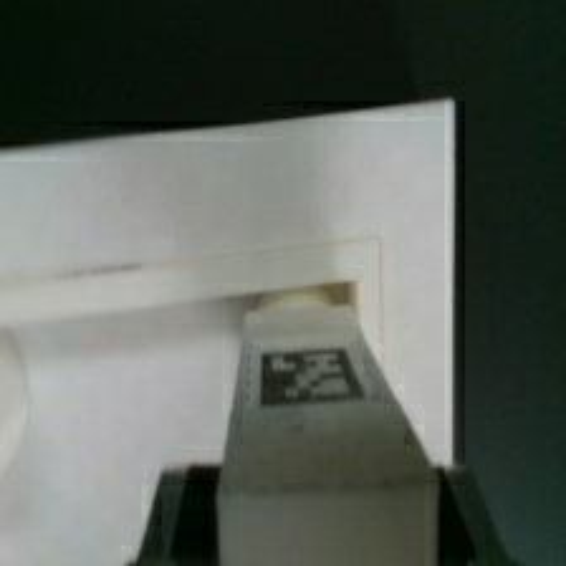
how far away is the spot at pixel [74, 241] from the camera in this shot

About 4.4 inches from the camera.

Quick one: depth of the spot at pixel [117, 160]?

4.3 inches.

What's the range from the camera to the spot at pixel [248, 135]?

It's 4.3 inches away.

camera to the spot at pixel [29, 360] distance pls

That's 5.6 inches.

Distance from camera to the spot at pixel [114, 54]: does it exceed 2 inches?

yep

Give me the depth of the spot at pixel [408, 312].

Roughly 4.5 inches from the viewpoint.

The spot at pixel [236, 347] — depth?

5.6 inches.

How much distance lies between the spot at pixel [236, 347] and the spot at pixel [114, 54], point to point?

approx 2.7 inches

